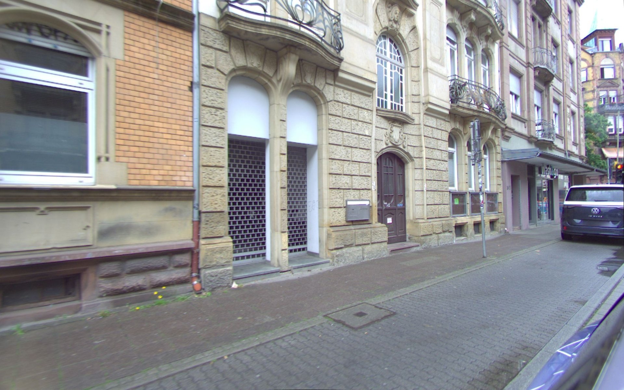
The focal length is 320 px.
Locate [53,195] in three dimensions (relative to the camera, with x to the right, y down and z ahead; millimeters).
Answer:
(-3085, 51, 3914)

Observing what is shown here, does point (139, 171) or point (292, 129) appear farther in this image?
point (292, 129)

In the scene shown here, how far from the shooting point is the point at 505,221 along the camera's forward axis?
42.7 feet

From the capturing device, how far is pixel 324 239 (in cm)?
690

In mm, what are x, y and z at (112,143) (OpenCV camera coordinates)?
(-2652, -629, 4380)

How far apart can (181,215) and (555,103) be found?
2300cm

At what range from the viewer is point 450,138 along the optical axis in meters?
11.6

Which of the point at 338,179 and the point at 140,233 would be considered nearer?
the point at 140,233

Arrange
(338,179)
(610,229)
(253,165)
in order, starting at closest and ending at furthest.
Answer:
1. (253,165)
2. (338,179)
3. (610,229)

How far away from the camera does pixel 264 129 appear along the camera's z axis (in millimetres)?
6221

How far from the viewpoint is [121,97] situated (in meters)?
4.44

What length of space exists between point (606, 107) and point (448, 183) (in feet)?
142

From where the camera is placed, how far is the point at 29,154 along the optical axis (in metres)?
4.04

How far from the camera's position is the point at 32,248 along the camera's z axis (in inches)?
150

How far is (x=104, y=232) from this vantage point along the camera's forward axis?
14.0ft

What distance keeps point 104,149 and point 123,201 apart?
71 centimetres

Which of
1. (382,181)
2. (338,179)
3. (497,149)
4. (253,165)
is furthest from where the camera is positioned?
(497,149)

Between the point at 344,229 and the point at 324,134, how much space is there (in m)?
2.03

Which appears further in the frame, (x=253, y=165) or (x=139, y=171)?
(x=253, y=165)

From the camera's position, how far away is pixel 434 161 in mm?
9791

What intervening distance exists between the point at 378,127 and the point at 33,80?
266 inches

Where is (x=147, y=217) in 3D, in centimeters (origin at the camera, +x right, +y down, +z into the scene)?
(-230, 36, 463)

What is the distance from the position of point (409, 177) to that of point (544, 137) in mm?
11258
